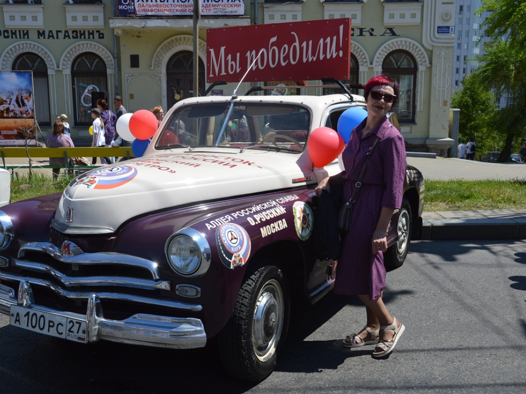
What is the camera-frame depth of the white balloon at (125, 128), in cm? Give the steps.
Opposite edges: (126, 113), (129, 142)
Real size across the line of sight ≈ 32.7 cm
Size in pixels = √((129 - 126)² + (142 - 113)²) = 29 px
Focal length ≈ 560 px
Depth = focal length · real size / size in pixels = 560 · 32.7 / 29 = 631.4 cm
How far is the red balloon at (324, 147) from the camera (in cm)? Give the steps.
Opposite edges: (322, 126), (322, 167)
Real size across the line of sight ≈ 29.9 cm
Size in pixels = 167 - 126 = 41 px
Depth = focal length · real size / size in pixels = 560 · 29.9 / 41 = 408.4 cm
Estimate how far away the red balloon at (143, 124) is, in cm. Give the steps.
Opposite edges: (143, 109), (143, 139)
Real size across the line of sight ≈ 29.8 cm
Size in pixels = 139 - 109 = 30 px
Depth = focal length · real size / size in pixels = 560 · 29.8 / 30 = 556.3 cm
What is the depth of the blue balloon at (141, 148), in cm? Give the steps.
Opposite edges: (131, 145), (148, 145)
Real size across the line of sight ≈ 17.9 cm
Size in pixels = 148 - 131 = 17 px
Depth = focal length · real size / size in pixels = 560 · 17.9 / 17 = 589.6 cm
